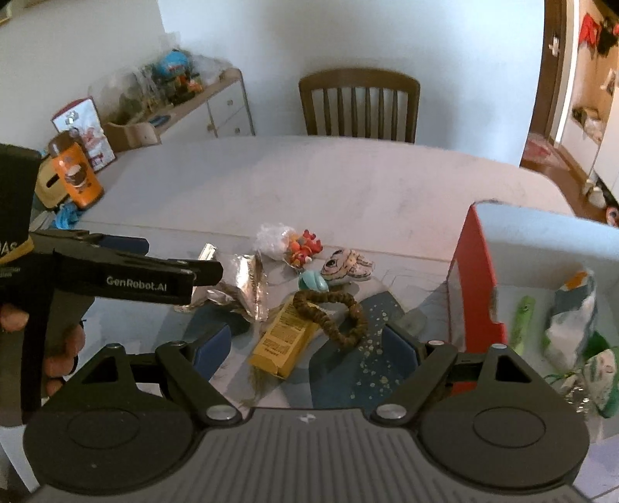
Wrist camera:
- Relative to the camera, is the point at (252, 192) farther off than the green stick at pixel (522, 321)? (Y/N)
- Y.
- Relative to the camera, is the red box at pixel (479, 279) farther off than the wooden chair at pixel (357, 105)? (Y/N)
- N.
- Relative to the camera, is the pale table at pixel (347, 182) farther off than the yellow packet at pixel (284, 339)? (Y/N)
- Y.
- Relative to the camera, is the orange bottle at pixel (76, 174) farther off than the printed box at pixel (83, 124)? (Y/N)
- N.
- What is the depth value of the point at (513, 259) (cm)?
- I'd say 25.3 cm.
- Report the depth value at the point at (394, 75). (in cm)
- That's 84.6 cm.
